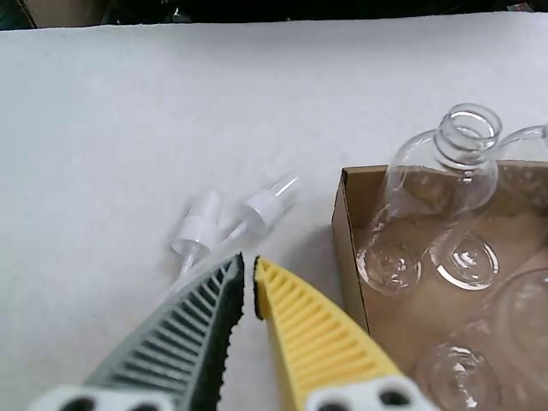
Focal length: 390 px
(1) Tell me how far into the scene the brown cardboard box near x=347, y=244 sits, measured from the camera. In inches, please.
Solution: 7.8in
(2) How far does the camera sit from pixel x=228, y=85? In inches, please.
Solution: 13.4in
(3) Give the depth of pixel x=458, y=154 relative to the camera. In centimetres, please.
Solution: 15.7cm
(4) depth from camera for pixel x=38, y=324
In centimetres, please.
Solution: 20.9cm
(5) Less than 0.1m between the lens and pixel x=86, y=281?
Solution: no
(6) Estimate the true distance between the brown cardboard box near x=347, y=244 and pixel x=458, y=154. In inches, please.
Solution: 2.7in
